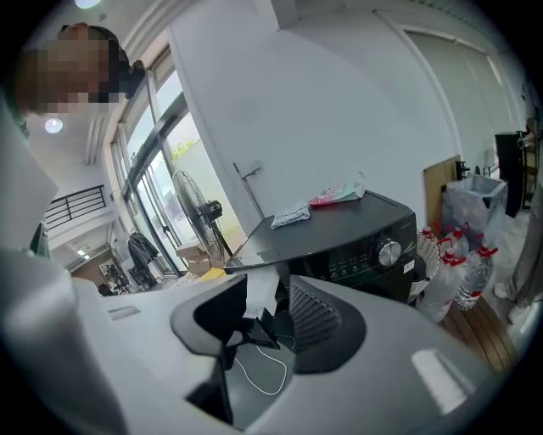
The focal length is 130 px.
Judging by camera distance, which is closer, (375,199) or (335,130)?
(375,199)

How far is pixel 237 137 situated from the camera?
0.960 m

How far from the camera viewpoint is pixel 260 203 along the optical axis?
1091 millimetres

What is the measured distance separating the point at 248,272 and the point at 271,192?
76.7 centimetres

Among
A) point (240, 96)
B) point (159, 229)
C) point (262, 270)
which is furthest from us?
point (159, 229)

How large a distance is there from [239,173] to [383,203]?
961 millimetres

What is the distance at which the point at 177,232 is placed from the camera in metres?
2.025

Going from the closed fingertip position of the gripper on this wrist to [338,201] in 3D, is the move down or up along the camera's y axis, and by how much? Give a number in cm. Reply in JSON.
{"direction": "up", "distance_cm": 9.7}

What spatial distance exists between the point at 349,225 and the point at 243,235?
47.66 inches

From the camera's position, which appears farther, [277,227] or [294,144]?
[294,144]

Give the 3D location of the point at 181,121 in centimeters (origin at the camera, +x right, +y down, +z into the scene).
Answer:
(-118.8, -124.1, 133.7)

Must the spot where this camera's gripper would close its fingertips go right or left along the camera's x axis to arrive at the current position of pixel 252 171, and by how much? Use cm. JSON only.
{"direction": "left", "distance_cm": 12.8}

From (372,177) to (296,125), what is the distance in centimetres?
68.6

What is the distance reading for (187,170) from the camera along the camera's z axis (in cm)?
153.0

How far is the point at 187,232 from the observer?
6.293 ft

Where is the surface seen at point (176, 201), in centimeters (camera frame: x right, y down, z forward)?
(-146.2, -17.4, 178.4)

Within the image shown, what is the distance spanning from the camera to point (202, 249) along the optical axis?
121.5cm

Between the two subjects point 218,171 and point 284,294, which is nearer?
point 284,294

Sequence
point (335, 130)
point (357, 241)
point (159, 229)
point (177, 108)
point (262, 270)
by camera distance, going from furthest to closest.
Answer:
1. point (159, 229)
2. point (177, 108)
3. point (335, 130)
4. point (262, 270)
5. point (357, 241)

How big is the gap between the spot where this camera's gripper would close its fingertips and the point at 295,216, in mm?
435

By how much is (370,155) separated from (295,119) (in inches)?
23.84

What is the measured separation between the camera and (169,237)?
209.4 cm

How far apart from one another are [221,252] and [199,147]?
50.15 inches

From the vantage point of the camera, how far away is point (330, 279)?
0.919 feet

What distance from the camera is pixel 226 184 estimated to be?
3.650 ft

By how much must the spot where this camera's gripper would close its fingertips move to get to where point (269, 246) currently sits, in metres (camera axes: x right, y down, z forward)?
(0.008, 0.060, 0.312)

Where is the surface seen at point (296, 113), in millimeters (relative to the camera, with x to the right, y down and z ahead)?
(201, -723, 789)
